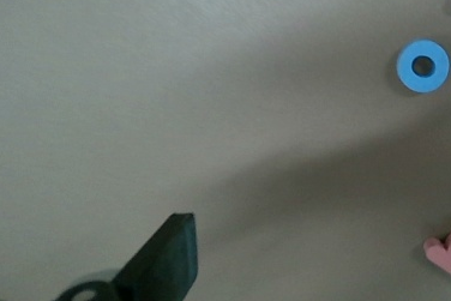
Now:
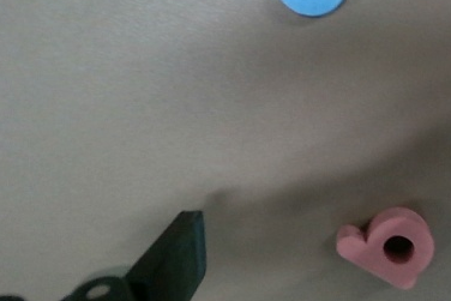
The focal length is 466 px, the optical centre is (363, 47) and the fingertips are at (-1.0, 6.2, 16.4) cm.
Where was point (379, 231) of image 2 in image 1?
out of view
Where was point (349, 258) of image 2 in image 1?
[436, 262]
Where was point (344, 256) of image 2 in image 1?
[433, 260]
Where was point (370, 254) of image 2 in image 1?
[450, 260]
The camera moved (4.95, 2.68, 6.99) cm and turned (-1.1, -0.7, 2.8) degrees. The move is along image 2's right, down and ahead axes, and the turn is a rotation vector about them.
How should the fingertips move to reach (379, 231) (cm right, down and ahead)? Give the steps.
In image 1: out of view, so can't triangulate
Depth by eye ≈ 16.5 cm
Right of the camera = (x - centre x) * depth / focal length = (379 - 363) * 16.5 / 466 = 0.6 cm
Down from the camera = (y - centre y) * depth / focal length = (231 - 47) * 16.5 / 466 = 6.5 cm
Offset = (right, down, depth) - fingertips = (0.6, 6.5, 16.5) - (-1.0, 6.2, 16.4) = (1.6, 0.3, 0.1) cm
Is that point where the fingertips would close? yes
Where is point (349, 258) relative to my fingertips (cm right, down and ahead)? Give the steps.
In image 1: (436, 262)
Lens distortion: small
With the camera's turn undone = (436, 262) rotated by (1.1, 0.7, -2.8) degrees = (451, 248)
Parallax in x = 451 - 349 = 102 px
Pixels from centre = 451 - 363 = 88 px
Depth = (focal length * move right - pixels from centre * move ahead) / parallax = (466 * 4.95 - 88 * 6.99) / 102 = (2306.7 - 615.12) / 102 = 1691.58 / 102 = 16.6 cm
Right of the camera = (x - centre x) * depth / focal length = (349 - 363) * 16.6 / 466 = -0.5 cm
Down from the camera = (y - centre y) * depth / focal length = (258 - 47) * 16.6 / 466 = 7.5 cm
Offset = (right, down, depth) - fingertips = (-0.5, 7.5, 16.6) - (-1.0, 6.2, 16.4) = (0.5, 1.3, 0.2) cm
Is that point where the fingertips would close? maybe
